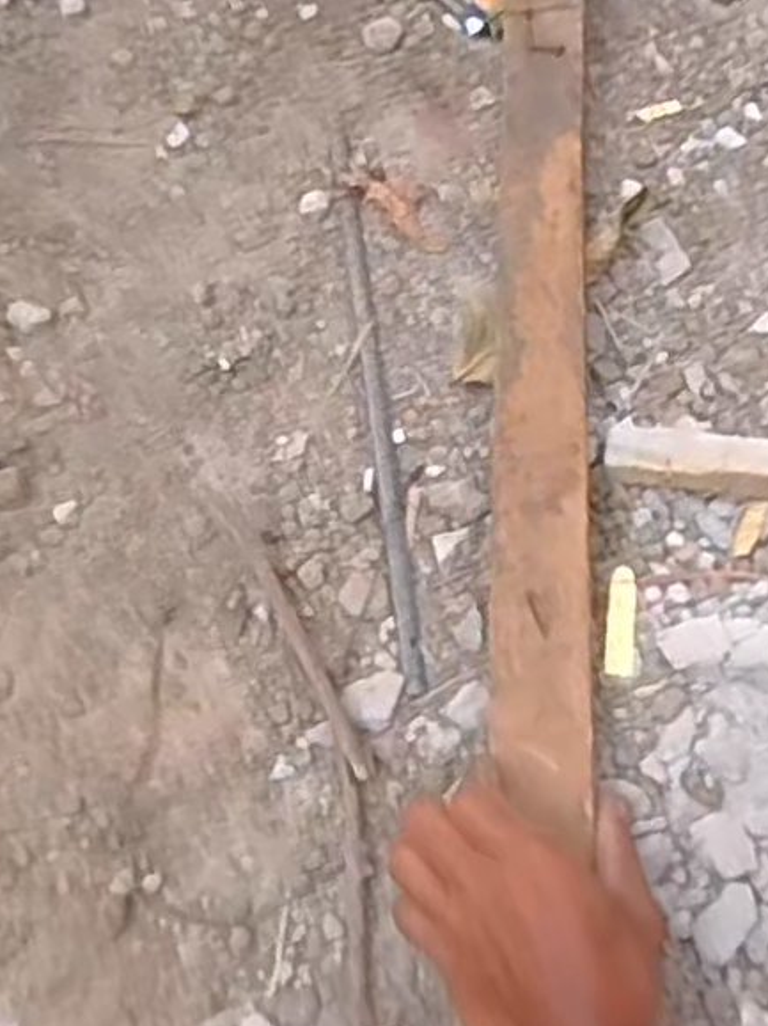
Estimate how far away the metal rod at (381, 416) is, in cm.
67.2
